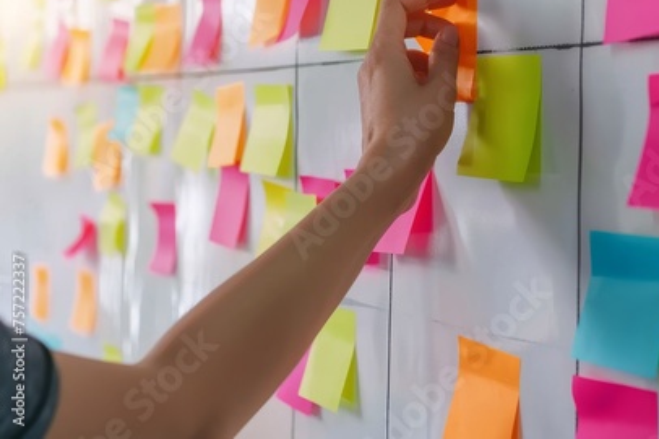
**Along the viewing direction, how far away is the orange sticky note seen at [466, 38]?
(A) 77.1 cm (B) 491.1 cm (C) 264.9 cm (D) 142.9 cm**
A

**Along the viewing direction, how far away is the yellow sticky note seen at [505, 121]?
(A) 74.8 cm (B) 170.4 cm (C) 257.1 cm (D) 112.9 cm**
A

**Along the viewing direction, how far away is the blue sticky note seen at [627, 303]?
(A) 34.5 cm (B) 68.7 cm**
B

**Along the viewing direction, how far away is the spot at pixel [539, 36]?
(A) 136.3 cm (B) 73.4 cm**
B

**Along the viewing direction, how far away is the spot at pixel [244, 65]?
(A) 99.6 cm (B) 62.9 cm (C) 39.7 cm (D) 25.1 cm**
A

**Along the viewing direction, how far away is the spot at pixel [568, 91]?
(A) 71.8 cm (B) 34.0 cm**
A

